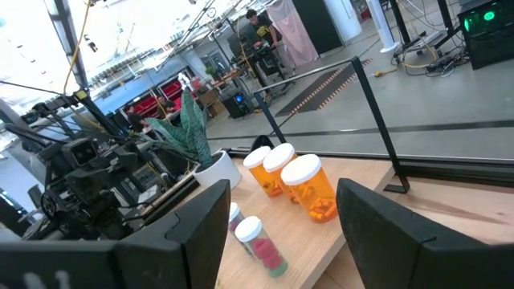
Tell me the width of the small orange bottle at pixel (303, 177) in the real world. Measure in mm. 38 mm.
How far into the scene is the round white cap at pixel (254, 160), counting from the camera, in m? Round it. 0.38 m.
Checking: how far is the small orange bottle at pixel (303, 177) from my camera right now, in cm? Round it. 27 cm.
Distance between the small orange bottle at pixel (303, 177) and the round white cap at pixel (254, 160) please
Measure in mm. 124 mm.
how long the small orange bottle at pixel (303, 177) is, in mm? 78 mm.
